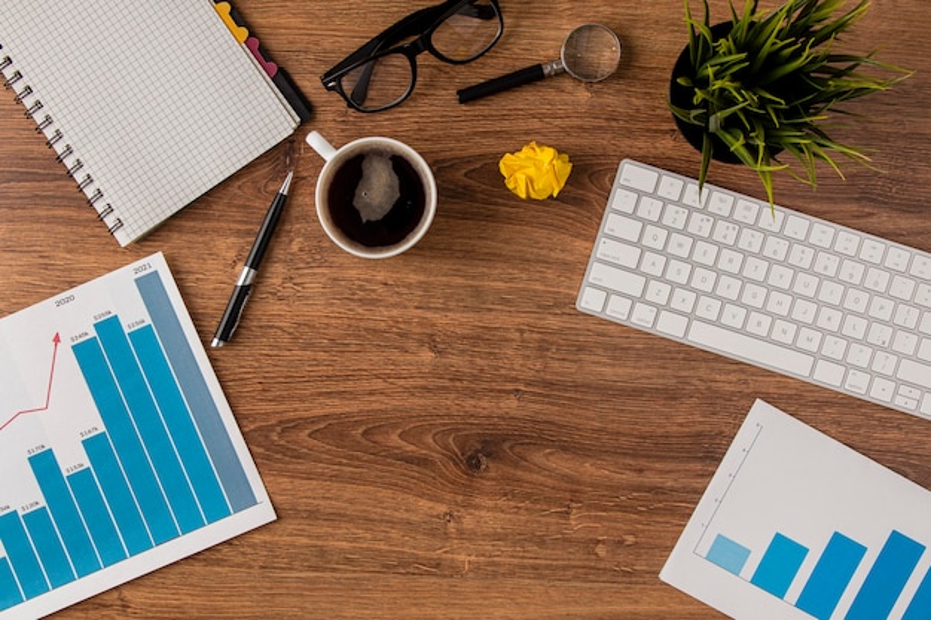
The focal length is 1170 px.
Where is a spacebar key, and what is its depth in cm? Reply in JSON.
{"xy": [750, 348], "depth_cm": 84.3}
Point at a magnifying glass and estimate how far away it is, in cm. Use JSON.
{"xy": [573, 60], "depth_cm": 84.6}
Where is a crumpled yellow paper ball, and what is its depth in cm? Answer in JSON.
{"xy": [536, 171], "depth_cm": 81.4}
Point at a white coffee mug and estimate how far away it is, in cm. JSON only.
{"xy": [374, 195], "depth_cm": 82.0}
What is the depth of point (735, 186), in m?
0.84
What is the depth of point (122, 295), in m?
0.85
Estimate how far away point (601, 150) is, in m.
0.85
